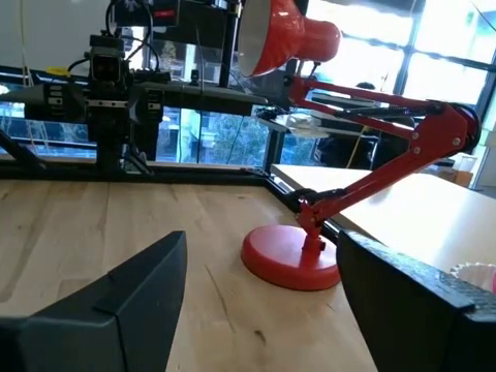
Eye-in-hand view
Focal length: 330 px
[request] up or down, gripper frame, gripper line to the red lamp shade, how far
A) up by 8.7 centimeters B) down by 8.7 centimeters
[reply] A
[request] I'd like the distance from the camera to the red lamp shade.
A) 42.5 centimeters B) 66.1 centimeters
[reply] A
[request] quick check: the red lamp shade left or right of the tool tip
A) left B) right
[reply] B
